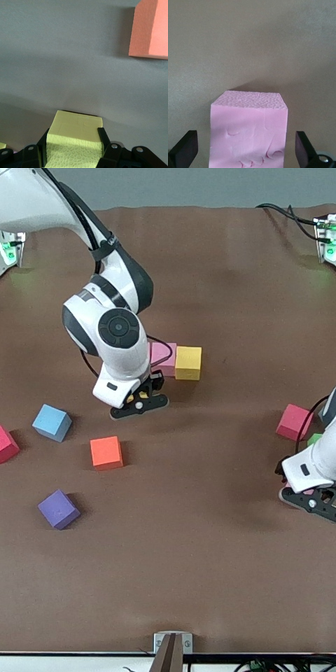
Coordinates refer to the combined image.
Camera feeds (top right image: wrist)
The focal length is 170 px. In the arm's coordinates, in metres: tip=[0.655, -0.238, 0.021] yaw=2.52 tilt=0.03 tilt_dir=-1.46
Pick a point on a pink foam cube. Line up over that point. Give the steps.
Pink foam cube: at (248, 138)
Where the gripper would land: (246, 140)
Error right in the picture ≈ 0.005 m
Error up in the picture ≈ 0.017 m
Picture right, in the arm's axes = (cos(yaw), sin(yaw)) = (cos(2.52), sin(2.52)) = (-0.813, 0.582)
Picture up, in the arm's axes = (-sin(yaw), cos(yaw)) = (-0.582, -0.813)
Move = error right × picture right + error up × picture up = 0.005 × (-0.813, 0.582) + 0.017 × (-0.582, -0.813) = (-0.014, -0.011) m
Goal = tip + move = (0.655, -0.238) + (-0.014, -0.011) = (0.641, -0.249) m
Distance to move = √((-0.014)² + (-0.011)²) = 0.018 m
Lined up before the move (within 0.02 m)? 0.018 < 0.02, so yes
